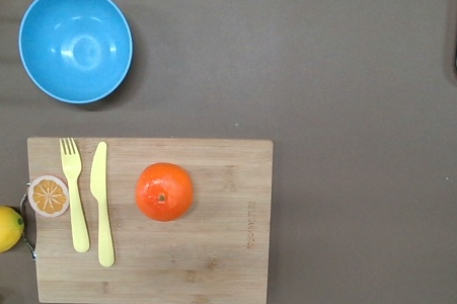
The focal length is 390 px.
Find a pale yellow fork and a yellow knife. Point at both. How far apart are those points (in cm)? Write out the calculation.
Pale yellow fork: pixel (70, 156), depth ≈ 52.0 cm
Yellow knife: pixel (99, 164), depth ≈ 52.6 cm
Gap in the image plane ≈ 3.9 cm
Depth gap = 52.6 - 52.0 = 0.6 cm
Distance = √(gap in the image plane² + depth gap²) = √(3.9² + 0.6²) = 3.9 cm
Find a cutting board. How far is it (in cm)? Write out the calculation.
Location: (205, 257)
Edges: (36, 219), (269, 223)
Size in pixels = √((269 - 36)² + (223 - 219)²) = 233 px
Real size ≈ 32.2 cm
Distance from the camera = focal length · real size / size in pixels = 390 · 32.2 / 233 = 53.9 cm
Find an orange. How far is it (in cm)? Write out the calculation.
Location: (164, 186)
Edges: (164, 162), (164, 220)
Size in pixels = 220 - 162 = 58 px
Real size ≈ 7.3 cm
Distance from the camera = focal length · real size / size in pixels = 390 · 7.3 / 58 = 49.1 cm
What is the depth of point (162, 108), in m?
0.53
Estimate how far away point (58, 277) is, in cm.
55.5
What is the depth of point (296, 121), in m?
0.53
